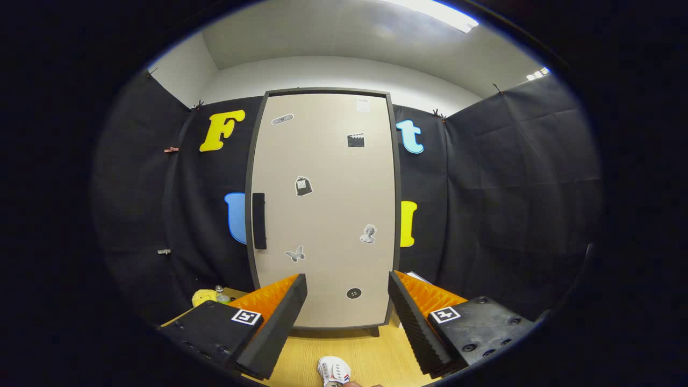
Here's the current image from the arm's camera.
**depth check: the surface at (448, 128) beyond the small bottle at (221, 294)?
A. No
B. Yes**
B.

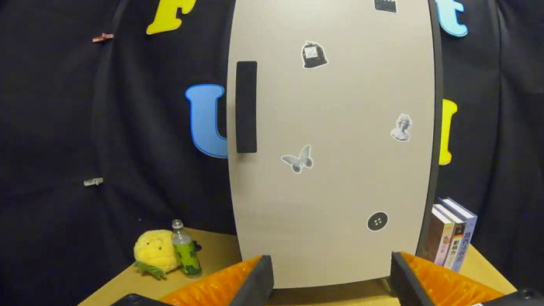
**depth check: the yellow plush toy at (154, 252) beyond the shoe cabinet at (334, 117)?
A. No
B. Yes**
B.

